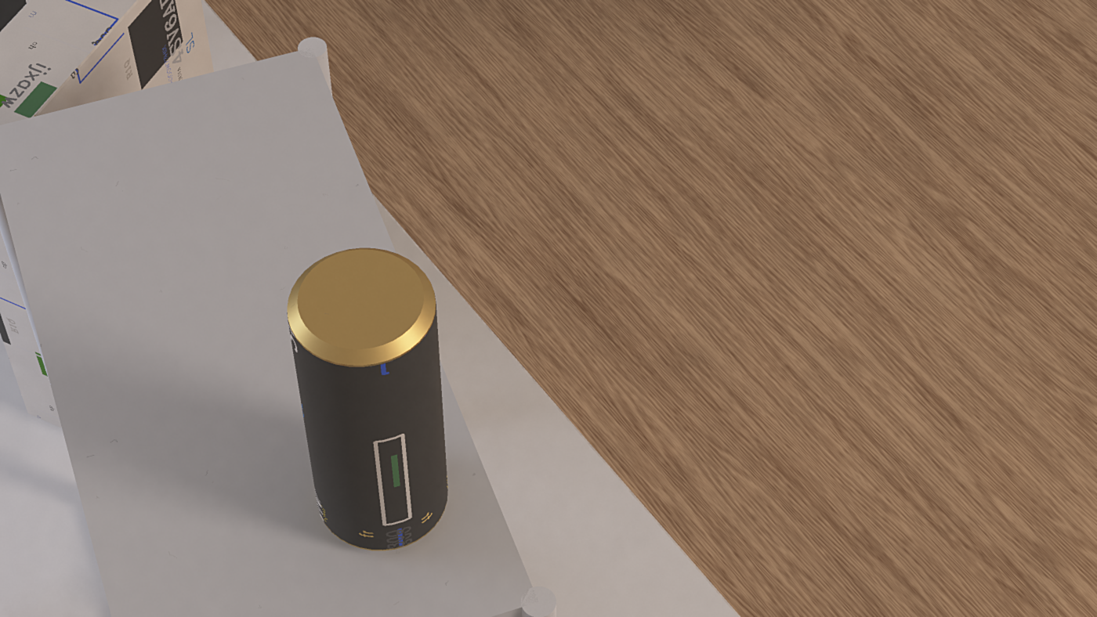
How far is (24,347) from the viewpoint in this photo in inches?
46.86

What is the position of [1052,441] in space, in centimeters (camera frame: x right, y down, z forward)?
(49.3, 13.0, 199.5)

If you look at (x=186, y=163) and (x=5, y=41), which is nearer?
(x=186, y=163)

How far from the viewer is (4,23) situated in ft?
4.31

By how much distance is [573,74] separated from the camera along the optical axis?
2.29 meters

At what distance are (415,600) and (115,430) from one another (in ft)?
0.50

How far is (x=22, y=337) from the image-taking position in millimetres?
1182

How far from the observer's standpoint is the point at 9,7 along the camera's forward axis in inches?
51.43

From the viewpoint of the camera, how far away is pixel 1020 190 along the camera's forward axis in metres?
2.19

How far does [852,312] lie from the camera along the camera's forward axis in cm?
209.1

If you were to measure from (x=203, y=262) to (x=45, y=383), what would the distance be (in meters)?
0.35

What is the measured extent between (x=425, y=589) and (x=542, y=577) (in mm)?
388

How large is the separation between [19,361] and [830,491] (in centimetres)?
96.2

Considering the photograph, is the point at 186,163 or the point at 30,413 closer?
the point at 186,163

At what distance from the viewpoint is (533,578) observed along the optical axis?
118.9 centimetres

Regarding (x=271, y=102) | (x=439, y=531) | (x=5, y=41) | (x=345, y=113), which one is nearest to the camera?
(x=439, y=531)

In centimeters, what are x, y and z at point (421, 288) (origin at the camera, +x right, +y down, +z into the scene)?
(-4.5, -0.7, 72.8)

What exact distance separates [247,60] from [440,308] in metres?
0.26

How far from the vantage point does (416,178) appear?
219.8 centimetres

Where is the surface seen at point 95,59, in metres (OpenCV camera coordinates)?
(-0.238, -0.131, 1.075)

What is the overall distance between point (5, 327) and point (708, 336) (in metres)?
1.01

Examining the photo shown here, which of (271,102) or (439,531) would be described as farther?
(271,102)

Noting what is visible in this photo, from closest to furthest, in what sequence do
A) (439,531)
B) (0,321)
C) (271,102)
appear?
(439,531) → (271,102) → (0,321)
